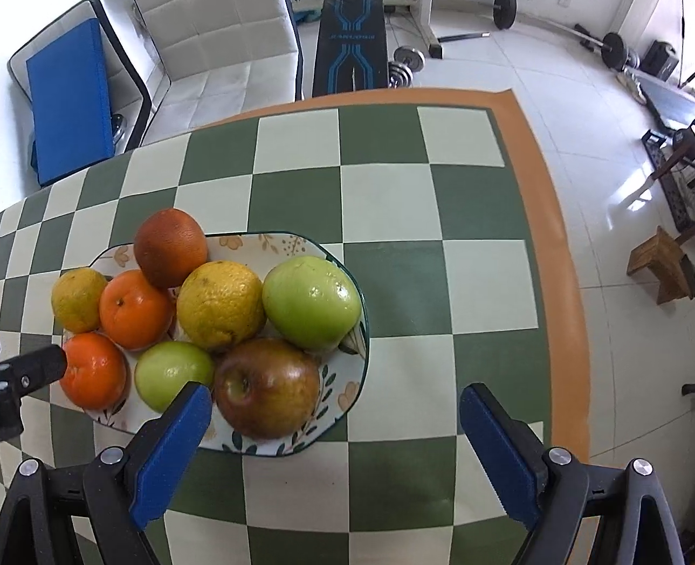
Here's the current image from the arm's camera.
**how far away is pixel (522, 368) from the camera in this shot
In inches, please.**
Approx. 8.7 in.

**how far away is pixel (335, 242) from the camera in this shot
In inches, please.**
Approx. 10.1 in.

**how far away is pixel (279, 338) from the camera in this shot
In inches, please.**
Approx. 8.2 in.

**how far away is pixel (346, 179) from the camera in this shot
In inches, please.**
Approx. 10.7 in.

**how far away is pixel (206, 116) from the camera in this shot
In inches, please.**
Approx. 27.3 in.

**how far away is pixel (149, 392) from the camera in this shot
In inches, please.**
Approx. 7.1 in.

